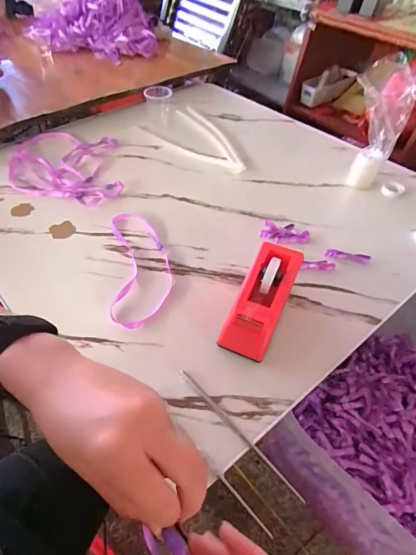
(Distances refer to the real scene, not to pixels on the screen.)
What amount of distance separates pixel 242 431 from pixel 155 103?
0.85m

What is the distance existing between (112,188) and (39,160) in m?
0.19

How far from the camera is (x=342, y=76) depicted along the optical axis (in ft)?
6.16

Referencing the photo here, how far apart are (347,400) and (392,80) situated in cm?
53.1

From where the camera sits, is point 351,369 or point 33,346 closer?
point 33,346

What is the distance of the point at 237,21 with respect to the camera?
1970 mm

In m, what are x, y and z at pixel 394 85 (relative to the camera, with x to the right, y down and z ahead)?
(0.280, -0.290, 0.630)

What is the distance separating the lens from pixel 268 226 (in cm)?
59.8

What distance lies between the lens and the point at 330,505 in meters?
0.56

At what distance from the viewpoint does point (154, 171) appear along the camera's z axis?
0.77m

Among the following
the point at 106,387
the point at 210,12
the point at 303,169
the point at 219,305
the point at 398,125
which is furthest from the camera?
the point at 210,12

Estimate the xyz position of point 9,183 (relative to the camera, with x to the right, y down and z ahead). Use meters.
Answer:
(-0.409, -0.184, 0.651)

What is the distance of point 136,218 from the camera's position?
0.60 m

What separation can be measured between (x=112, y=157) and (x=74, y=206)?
0.20 m

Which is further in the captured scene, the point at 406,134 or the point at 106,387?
the point at 406,134

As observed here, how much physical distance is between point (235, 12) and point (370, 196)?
5.455 feet

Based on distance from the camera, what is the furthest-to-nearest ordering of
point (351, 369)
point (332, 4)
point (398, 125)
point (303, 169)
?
1. point (332, 4)
2. point (303, 169)
3. point (351, 369)
4. point (398, 125)

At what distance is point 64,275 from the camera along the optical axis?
0.50 m

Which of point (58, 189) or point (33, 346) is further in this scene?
point (58, 189)

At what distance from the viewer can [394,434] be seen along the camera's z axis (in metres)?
0.62

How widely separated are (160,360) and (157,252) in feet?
0.67

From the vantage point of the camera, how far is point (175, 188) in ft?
2.52

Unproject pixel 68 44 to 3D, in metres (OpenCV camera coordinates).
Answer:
(-0.460, -0.720, 1.112)
